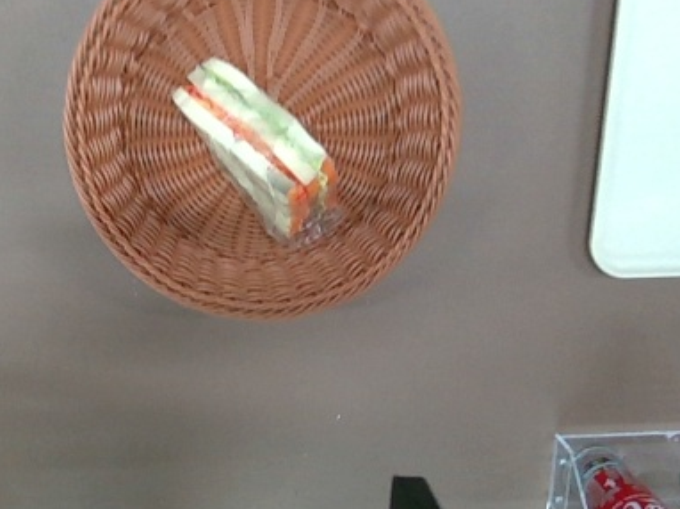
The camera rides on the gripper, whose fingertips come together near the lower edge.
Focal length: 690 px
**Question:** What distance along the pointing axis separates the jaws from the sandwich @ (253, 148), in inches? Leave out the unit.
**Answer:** 12.7

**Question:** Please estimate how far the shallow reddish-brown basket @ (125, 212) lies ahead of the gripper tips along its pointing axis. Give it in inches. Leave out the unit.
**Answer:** 15.6

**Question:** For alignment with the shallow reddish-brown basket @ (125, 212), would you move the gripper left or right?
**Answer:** left

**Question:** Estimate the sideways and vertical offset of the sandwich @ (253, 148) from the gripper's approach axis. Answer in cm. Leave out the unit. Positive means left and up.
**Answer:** [-2.1, 7.9]

